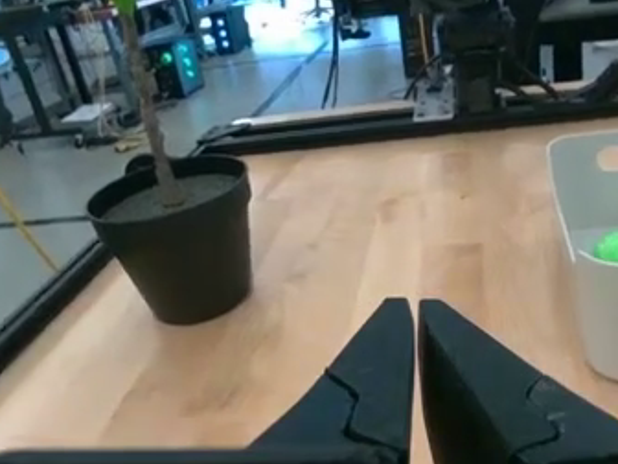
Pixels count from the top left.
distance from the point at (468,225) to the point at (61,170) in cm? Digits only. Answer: 365.5
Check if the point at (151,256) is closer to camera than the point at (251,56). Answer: yes
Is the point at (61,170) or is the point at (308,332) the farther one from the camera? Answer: point at (61,170)
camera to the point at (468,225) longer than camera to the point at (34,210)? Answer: no
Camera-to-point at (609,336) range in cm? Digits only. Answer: 30.1
